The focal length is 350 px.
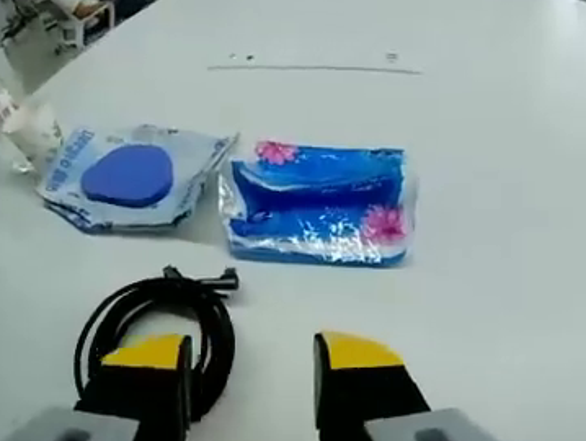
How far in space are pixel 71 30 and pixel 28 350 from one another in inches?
109.71

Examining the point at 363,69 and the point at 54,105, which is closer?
the point at 363,69

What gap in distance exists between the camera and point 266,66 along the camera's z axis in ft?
1.372

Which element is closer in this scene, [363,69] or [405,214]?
[405,214]

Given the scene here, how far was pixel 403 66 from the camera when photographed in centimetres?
37.9

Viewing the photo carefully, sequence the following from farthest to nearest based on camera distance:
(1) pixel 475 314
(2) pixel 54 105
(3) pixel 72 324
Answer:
(2) pixel 54 105 → (3) pixel 72 324 → (1) pixel 475 314

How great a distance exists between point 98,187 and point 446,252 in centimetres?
30.5

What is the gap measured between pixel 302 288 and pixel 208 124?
217mm

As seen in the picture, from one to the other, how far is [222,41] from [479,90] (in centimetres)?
39.8

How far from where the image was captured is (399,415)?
7.1 centimetres

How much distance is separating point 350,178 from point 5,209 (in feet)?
1.292

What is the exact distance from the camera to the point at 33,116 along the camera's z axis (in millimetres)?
283

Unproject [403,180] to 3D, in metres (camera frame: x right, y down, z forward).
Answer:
(0.076, -0.026, 0.227)

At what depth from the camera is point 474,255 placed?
0.713 ft

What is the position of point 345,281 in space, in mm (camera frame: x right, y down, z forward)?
(34, 40, 222)

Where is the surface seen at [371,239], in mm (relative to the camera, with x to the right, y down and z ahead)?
(53, 13, 230)

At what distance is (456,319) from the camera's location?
193mm

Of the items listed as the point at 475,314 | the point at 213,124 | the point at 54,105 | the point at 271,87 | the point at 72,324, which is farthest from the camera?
the point at 54,105

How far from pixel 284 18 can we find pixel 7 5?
5.311 meters

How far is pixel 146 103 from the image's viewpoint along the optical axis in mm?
407

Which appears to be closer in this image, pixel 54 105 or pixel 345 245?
pixel 345 245

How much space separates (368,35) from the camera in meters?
0.447

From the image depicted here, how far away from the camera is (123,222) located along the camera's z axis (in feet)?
0.866
